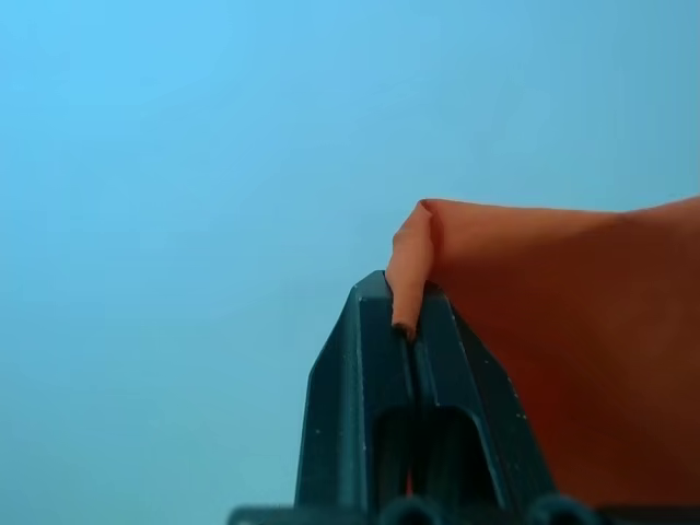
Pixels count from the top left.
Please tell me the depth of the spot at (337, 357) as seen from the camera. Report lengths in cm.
~7.0 centimeters
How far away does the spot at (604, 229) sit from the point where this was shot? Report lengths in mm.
~83 millimeters
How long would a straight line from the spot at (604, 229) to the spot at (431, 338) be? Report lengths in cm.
~4.2 centimeters
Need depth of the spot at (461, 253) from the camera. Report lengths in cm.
~8.8 centimeters
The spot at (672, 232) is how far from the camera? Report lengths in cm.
~8.3 centimeters
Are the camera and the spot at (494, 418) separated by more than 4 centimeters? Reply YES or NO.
YES
